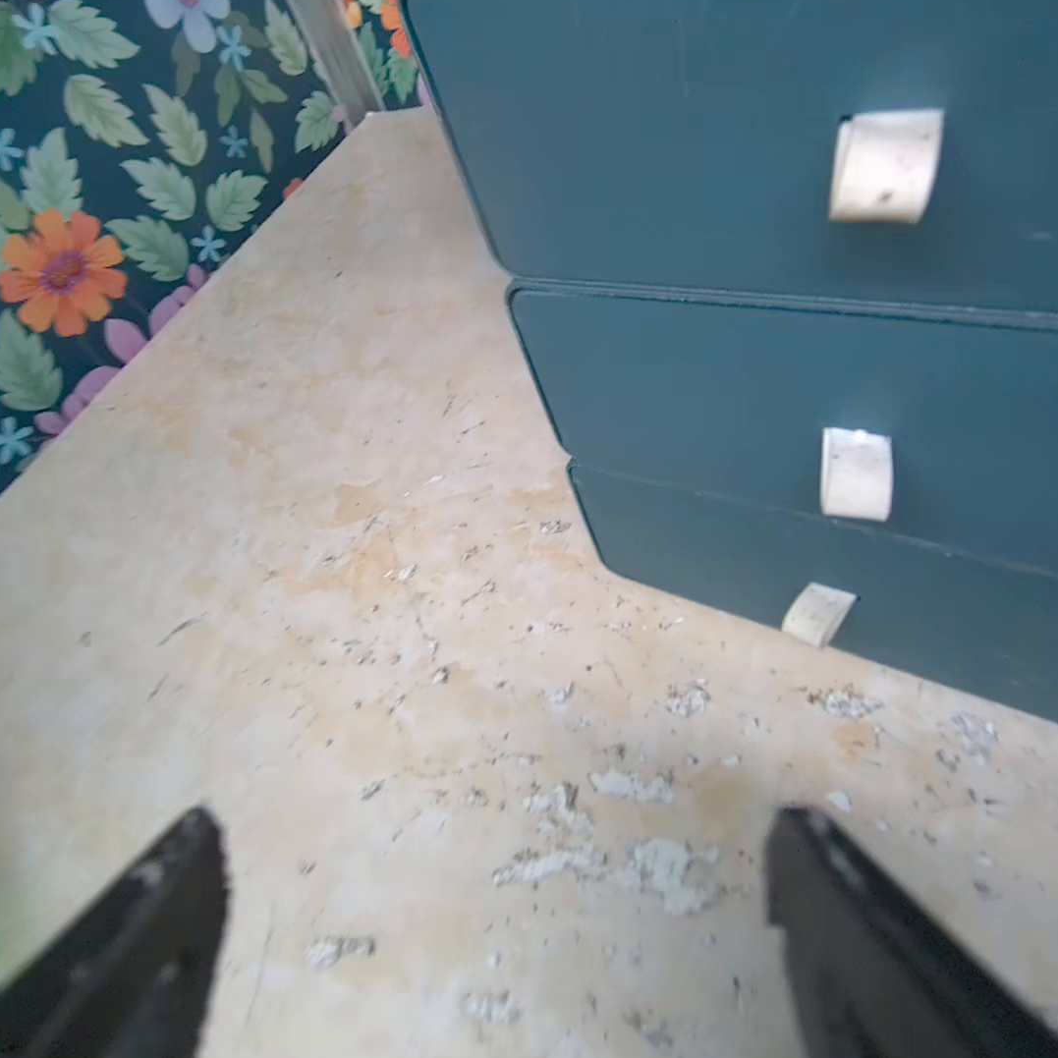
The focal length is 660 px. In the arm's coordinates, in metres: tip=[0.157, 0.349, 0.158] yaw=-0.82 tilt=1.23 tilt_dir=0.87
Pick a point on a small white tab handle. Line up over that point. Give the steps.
Small white tab handle: at (882, 165)
Going straight down, the gripper lands at: (646, 995)
Gap right in the picture ≈ 0.079 m
Gap up in the picture ≈ 0.077 m
Picture right, in the arm's axes = (cos(yaw), sin(yaw)) = (cos(-0.82), sin(-0.82)) = (0.682, -0.731)
Picture up, in the arm's axes = (-sin(yaw), cos(yaw)) = (0.731, 0.682)
Move = gap right × picture right + gap up × picture up = 0.079 × (0.682, -0.731) + 0.077 × (0.731, 0.682) = (0.110, -0.005) m
Target = tip + move = (0.157, 0.349) + (0.110, -0.005) = (0.267, 0.344) m
Length of the move = √(0.110² + (-0.005)²) = 0.110 m
Lined up before moving (within 0.02 m)? 0.110 ≥ 0.02, so no
